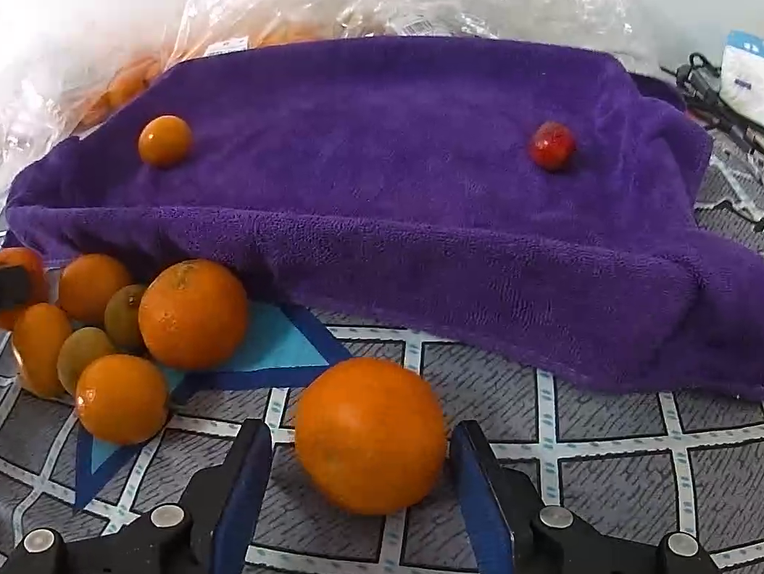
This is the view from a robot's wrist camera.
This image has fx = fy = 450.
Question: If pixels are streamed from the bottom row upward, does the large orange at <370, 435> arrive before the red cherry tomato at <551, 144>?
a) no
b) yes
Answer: b

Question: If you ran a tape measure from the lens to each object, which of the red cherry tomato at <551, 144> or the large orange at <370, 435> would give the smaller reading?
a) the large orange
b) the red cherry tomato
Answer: a

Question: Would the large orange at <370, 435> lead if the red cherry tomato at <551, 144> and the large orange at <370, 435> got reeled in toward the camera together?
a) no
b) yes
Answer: b

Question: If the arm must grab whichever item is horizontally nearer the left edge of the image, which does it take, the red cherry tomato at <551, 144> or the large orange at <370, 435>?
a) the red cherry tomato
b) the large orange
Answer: b

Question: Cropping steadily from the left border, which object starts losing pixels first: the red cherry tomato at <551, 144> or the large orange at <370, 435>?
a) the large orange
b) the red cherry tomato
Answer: a

